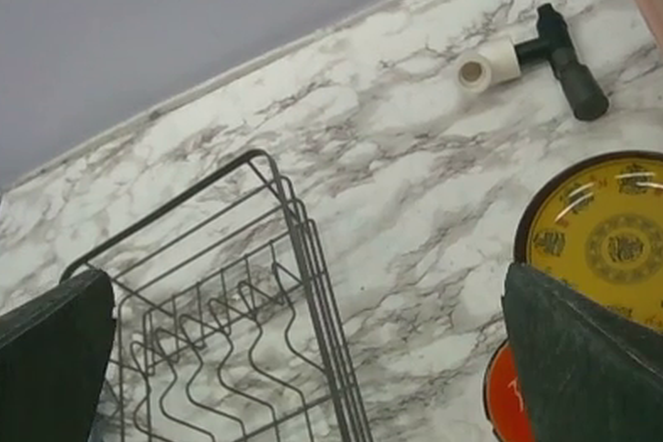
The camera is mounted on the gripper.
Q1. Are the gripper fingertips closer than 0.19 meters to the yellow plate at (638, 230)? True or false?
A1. false

